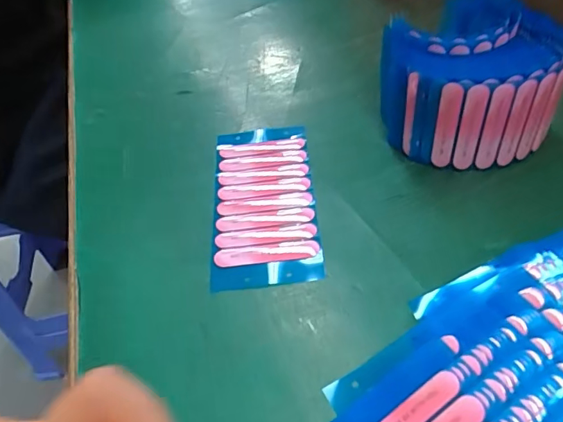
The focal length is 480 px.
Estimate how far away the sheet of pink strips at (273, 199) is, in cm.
26.3
